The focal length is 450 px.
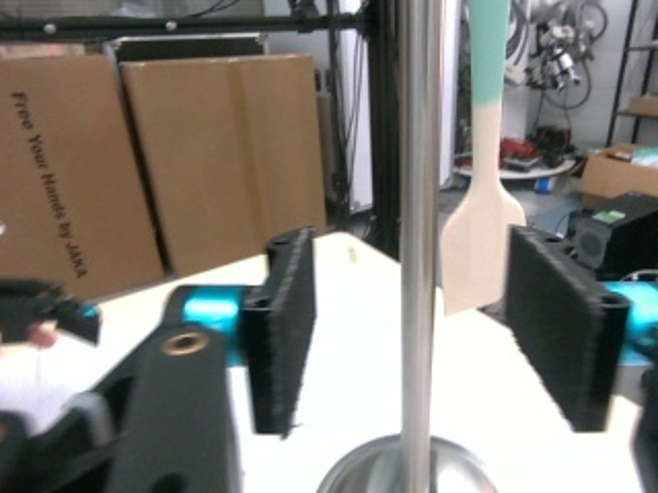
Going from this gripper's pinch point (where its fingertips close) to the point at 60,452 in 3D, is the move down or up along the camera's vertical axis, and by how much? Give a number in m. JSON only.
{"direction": "down", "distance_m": 0.019}

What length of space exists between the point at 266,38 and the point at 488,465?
2.173m

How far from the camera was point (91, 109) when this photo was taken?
1.741 meters

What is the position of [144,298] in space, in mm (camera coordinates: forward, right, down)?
(637, -251, 72)

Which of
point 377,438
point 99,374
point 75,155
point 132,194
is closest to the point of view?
point 377,438

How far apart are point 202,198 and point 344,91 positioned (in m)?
0.791

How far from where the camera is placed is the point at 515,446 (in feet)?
1.144

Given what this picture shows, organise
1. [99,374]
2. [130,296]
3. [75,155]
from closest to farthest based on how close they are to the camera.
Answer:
[99,374]
[130,296]
[75,155]

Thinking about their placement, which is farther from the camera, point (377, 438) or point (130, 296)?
point (130, 296)

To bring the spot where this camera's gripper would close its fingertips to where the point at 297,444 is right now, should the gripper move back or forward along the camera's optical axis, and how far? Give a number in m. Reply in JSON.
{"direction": "forward", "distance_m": 0.267}

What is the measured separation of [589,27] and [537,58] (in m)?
0.413

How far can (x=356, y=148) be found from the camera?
168.9 centimetres

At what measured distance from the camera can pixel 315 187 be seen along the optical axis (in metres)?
2.245

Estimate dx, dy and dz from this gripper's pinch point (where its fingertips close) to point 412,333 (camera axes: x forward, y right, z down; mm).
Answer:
(126, 27, 40)

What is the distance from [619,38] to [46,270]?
10.883 feet

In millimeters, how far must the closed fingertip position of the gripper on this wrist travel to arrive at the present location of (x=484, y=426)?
321

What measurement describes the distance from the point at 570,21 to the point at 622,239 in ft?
6.922

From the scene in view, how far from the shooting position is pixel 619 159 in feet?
7.204

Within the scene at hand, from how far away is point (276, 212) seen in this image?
2.181 meters

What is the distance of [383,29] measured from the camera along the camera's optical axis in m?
1.201

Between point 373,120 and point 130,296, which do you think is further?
point 373,120

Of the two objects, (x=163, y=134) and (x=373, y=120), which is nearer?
(x=373, y=120)

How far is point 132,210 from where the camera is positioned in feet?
6.319

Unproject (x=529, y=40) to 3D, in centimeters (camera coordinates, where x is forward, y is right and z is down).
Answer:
(271.8, 127.0, -130.9)

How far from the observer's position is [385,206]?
1.397 m

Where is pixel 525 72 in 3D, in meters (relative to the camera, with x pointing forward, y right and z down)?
(2.753, 1.258, -1.113)

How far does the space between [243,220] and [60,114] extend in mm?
799
